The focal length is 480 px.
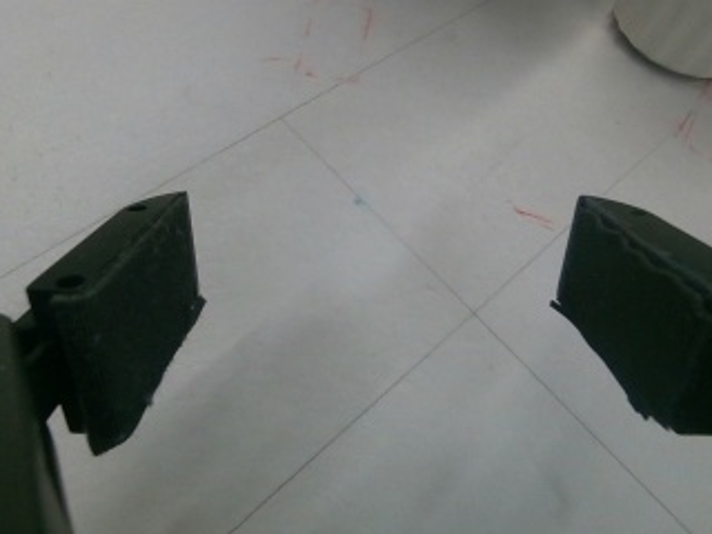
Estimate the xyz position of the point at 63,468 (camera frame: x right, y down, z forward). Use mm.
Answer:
(-70, 48, 113)

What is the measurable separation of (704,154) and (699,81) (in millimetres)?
40

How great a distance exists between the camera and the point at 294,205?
152 millimetres

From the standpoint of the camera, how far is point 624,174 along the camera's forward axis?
17.1cm

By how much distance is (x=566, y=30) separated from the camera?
0.665 feet

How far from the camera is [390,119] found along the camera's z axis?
0.172 metres

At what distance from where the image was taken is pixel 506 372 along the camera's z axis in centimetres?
13.5

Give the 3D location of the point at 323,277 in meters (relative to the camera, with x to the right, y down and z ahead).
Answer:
(-0.010, 0.003, 0.143)

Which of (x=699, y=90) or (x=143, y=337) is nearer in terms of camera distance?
(x=143, y=337)

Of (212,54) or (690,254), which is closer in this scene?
(690,254)

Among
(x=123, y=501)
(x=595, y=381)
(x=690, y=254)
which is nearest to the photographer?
(x=690, y=254)

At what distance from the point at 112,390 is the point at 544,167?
5.94 inches

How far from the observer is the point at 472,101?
180 mm

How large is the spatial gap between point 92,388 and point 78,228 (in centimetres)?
8.8

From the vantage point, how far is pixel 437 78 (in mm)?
183

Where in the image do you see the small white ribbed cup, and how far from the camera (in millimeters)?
(706, 34), 174 millimeters

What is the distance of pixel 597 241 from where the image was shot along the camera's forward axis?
3.46 inches

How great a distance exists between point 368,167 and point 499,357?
0.073 meters
